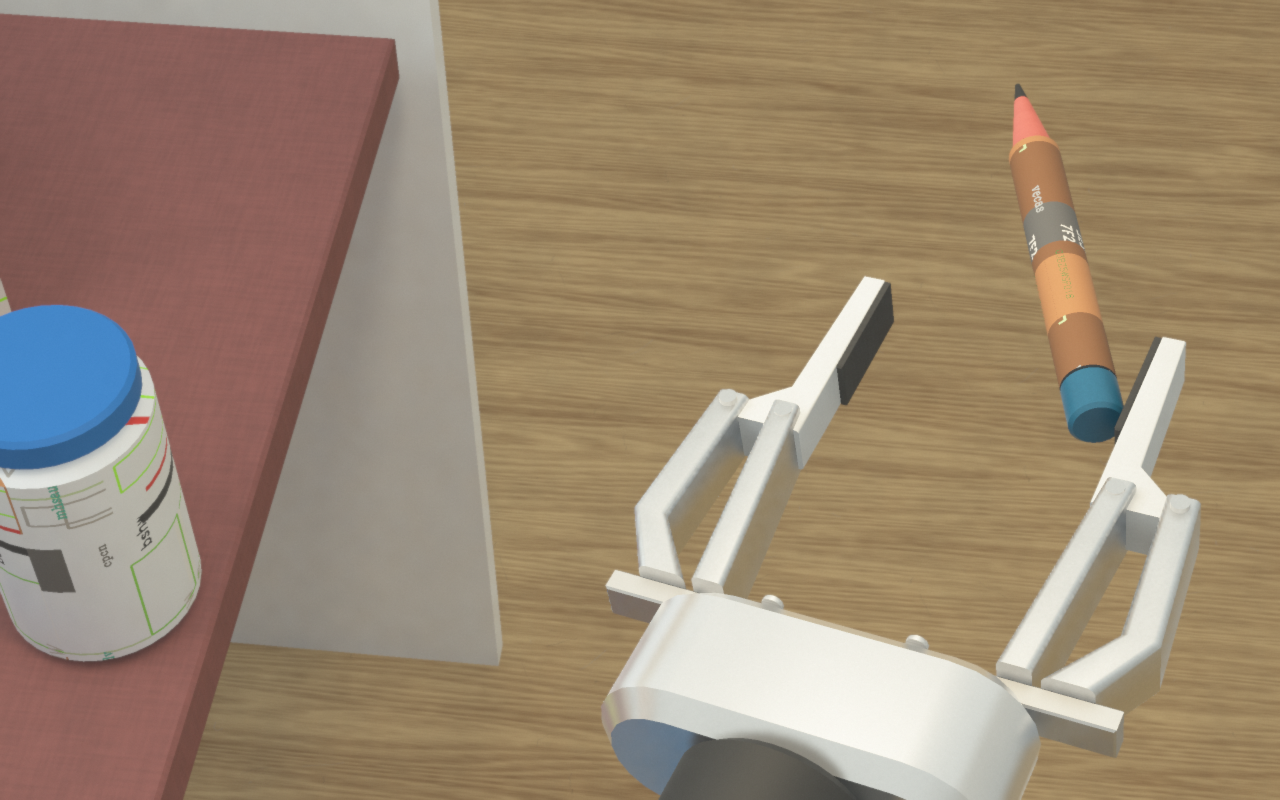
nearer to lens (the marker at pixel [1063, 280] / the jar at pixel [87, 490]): The marker.
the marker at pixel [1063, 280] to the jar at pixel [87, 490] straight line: 39.4 centimeters.
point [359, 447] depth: 144.7 centimeters.
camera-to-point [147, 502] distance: 79.9 centimeters.
